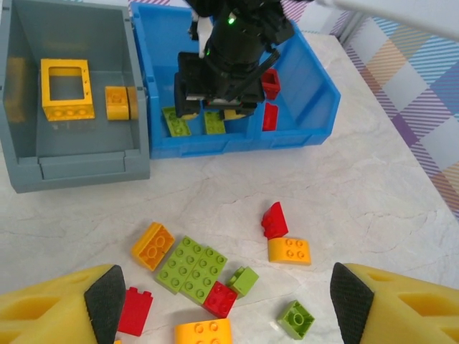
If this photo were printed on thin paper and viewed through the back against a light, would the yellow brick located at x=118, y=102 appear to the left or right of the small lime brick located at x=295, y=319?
Right.

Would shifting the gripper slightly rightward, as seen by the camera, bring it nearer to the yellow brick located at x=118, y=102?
No.

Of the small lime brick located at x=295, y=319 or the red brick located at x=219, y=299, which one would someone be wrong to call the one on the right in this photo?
The red brick.

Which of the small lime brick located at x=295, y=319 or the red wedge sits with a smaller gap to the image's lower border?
The small lime brick.

